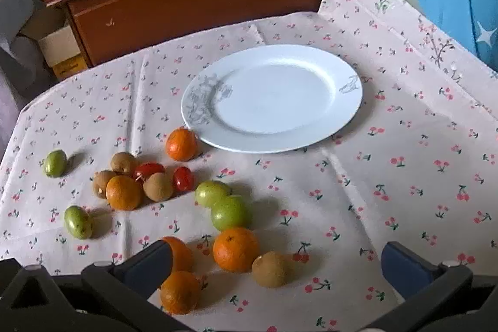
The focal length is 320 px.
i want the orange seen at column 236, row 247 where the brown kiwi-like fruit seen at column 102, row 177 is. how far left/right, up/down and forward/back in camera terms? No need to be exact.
left: 140 mm / up: 46 mm / forward: 62 mm
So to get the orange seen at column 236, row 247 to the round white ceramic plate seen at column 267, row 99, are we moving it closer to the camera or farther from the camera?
farther
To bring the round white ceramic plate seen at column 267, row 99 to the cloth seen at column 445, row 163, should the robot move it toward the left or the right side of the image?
right
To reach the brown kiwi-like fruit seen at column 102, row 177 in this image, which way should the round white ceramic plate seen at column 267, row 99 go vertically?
down
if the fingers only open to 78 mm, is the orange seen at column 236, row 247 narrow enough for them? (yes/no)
yes
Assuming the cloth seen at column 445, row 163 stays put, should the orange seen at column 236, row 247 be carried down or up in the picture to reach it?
up
